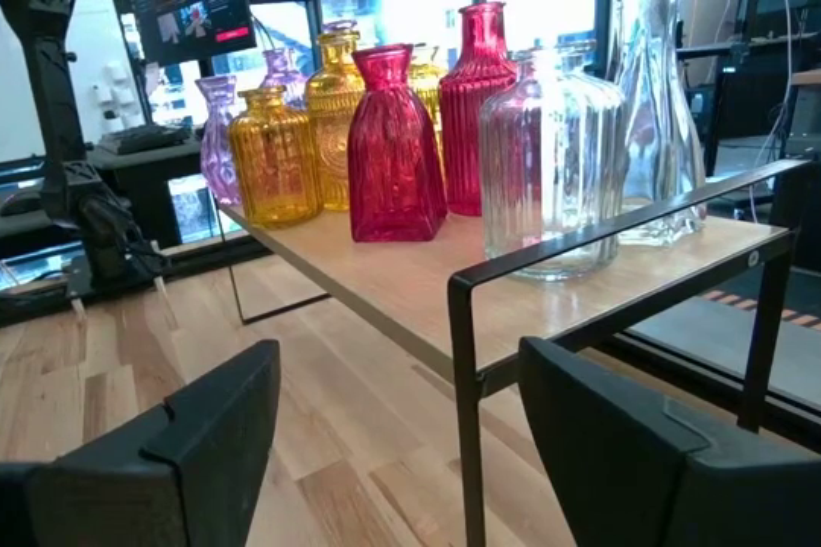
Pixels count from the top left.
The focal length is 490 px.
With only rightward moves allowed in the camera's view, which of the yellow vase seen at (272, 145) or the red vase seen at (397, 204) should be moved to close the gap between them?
the yellow vase
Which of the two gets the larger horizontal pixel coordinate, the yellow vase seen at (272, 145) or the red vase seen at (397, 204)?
the red vase
